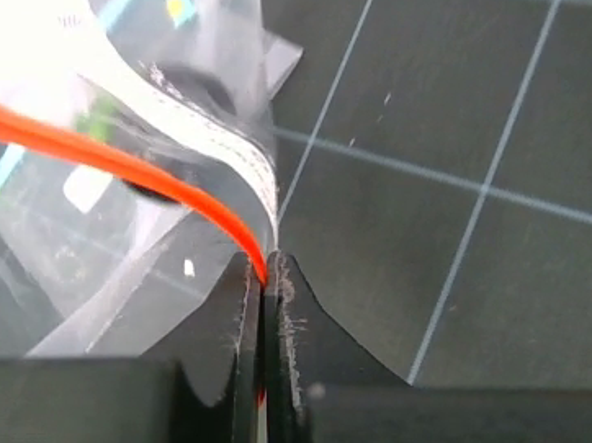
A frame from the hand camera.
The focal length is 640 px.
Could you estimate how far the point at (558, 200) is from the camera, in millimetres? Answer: About 302 millimeters from the camera.
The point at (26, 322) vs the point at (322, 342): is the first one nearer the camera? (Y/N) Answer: N
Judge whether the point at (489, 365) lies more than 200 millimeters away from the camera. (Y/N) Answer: Y
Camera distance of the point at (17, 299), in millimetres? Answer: About 450 millimeters from the camera.
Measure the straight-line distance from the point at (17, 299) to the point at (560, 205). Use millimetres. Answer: Estimated: 359 millimeters.
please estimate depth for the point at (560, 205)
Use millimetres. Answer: Roughly 301 millimeters.
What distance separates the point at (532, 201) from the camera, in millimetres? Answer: Roughly 307 millimeters from the viewpoint.
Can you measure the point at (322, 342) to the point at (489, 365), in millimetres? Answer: approx 227 millimeters
